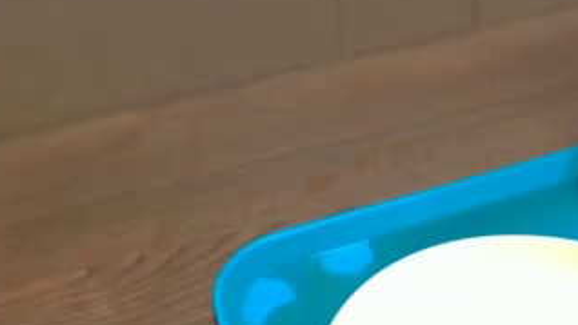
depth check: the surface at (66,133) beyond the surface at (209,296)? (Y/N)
Y
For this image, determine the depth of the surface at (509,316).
roughly 0.295 m
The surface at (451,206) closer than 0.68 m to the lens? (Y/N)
Y
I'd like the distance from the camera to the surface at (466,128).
roughly 0.459 m
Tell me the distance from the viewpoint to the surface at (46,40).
roughly 0.559 m
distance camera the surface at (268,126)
roughly 0.515 m
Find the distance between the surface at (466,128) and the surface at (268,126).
roughly 0.162 m
